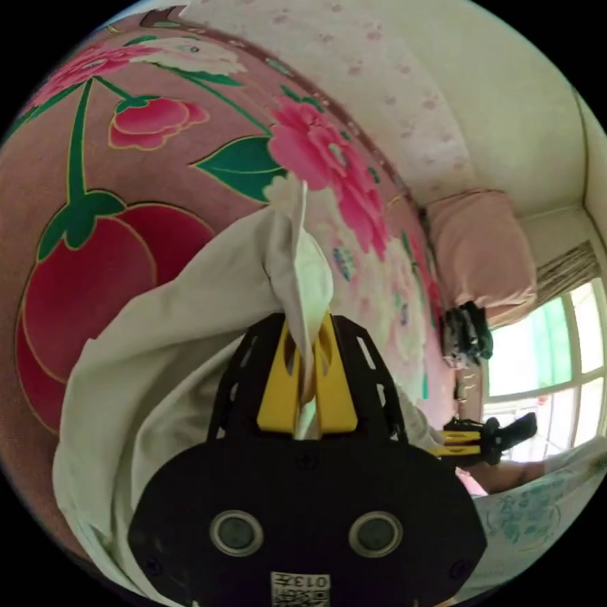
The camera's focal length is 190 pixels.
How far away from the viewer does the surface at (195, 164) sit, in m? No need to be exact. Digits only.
0.19

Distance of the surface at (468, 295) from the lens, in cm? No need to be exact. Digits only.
110

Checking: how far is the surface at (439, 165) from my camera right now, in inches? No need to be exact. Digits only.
41

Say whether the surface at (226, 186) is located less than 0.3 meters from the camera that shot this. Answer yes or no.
Yes.

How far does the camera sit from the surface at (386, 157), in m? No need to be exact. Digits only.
1.11

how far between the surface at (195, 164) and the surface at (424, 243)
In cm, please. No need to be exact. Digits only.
146

